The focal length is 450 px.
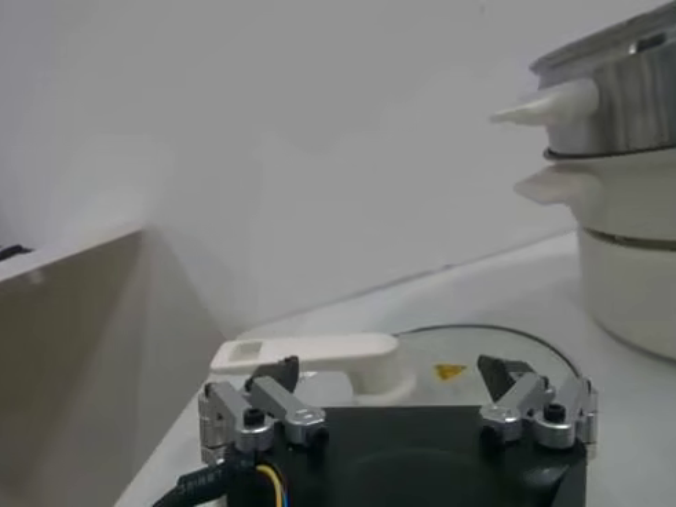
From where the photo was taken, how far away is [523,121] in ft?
0.98

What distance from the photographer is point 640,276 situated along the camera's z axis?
277 millimetres

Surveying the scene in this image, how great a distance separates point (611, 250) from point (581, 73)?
11.8 centimetres

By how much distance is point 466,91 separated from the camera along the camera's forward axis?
1.963ft

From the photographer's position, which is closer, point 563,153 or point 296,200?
point 563,153

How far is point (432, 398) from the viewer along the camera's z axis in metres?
0.33

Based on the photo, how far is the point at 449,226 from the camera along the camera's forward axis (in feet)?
2.12

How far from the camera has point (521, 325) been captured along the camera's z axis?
42.1cm

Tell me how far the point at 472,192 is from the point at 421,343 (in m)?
0.27

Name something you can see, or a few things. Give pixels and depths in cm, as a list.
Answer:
- white handle [313,358]: 33.0 cm

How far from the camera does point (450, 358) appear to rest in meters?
0.41

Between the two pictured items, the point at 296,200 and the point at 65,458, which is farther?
the point at 65,458

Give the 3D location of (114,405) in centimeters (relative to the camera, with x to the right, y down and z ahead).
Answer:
(-37.5, 25.6, 78.1)

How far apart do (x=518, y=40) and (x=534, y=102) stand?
14.11 inches

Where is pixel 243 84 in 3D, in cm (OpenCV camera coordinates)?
(-12.9, -23.0, 62.7)

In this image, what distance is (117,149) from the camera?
0.67 metres

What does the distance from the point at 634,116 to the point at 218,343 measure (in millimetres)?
643

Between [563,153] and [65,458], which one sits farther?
[65,458]
